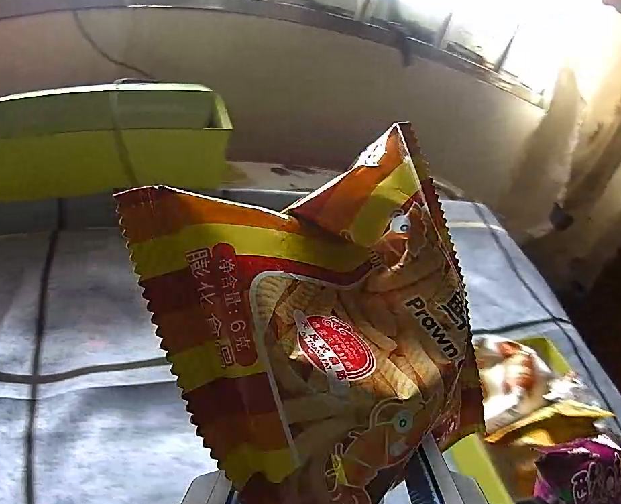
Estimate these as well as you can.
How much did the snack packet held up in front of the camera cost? The photo doesn't show a price, so I can't tell what it cost.
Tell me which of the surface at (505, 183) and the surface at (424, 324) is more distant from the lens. surface at (505, 183)
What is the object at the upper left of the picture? It is a yellow-green rectangular bin or box.
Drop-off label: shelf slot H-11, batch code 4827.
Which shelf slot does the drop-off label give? The label gives shelf slot H-11.
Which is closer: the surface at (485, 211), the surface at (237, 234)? surface at (237, 234)
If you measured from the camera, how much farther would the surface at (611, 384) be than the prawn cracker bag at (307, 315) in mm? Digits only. 260
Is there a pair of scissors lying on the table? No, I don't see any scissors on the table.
